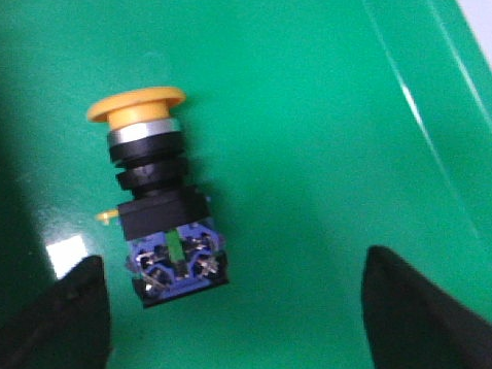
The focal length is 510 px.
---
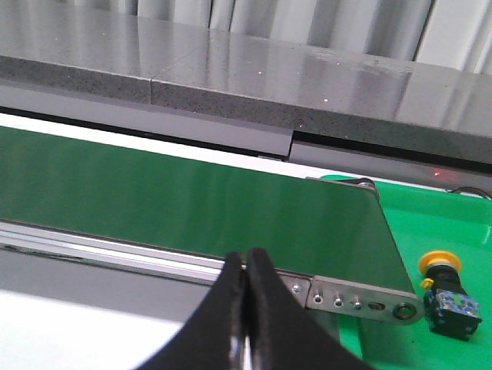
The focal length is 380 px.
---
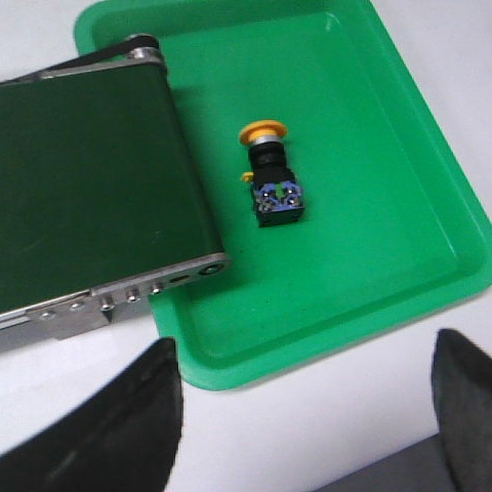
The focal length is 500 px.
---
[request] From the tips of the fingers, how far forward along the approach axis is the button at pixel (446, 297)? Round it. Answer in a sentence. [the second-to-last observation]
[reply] Only counting the approach direction, the button at pixel (446, 297) is forward of the fingertip plane by 18 cm.
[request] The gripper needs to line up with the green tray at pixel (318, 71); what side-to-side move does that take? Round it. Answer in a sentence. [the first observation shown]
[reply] The lateral move that lines the hand up with the green tray at pixel (318, 71) is 4 cm right.
